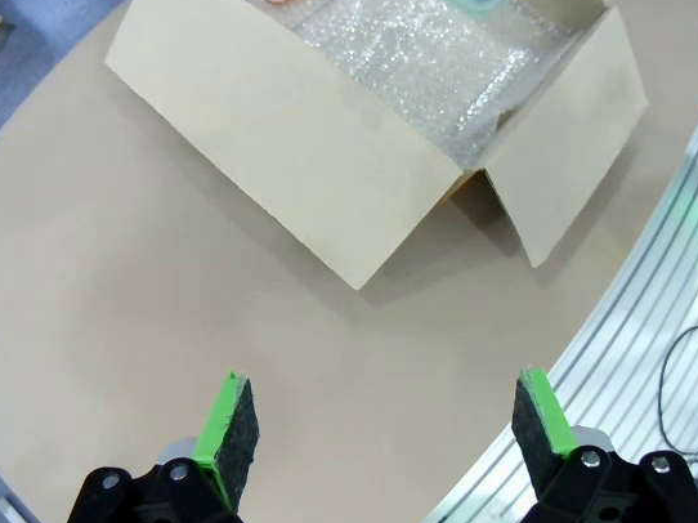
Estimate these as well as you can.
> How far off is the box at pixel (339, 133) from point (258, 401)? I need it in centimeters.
23.2cm
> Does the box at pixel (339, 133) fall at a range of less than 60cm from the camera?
Yes
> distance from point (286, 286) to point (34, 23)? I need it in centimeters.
171.1cm
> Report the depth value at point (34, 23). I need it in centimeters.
130.3cm
